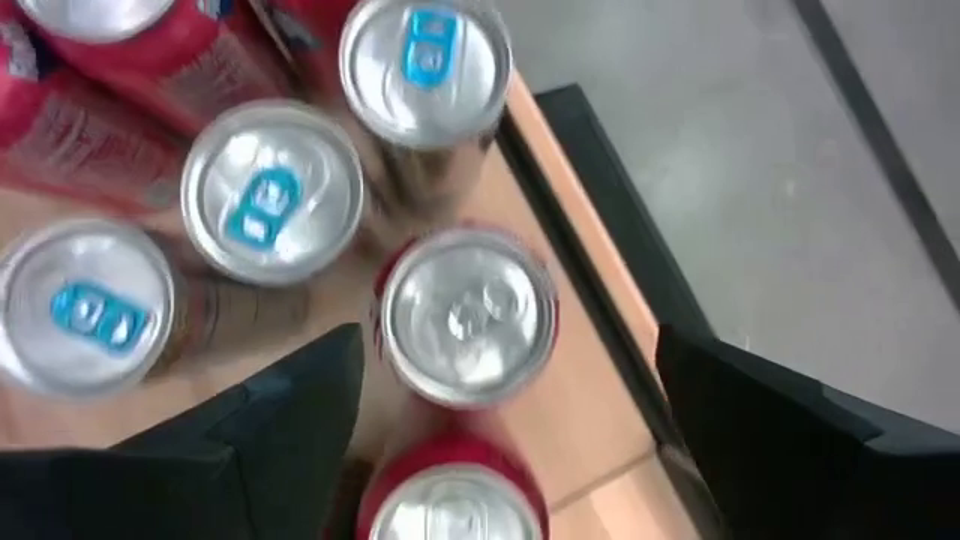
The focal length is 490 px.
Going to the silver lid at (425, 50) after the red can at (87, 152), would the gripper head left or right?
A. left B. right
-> B
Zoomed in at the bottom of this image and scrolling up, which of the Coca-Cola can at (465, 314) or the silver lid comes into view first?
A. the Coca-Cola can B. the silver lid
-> A
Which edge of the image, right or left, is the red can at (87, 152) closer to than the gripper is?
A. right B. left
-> B
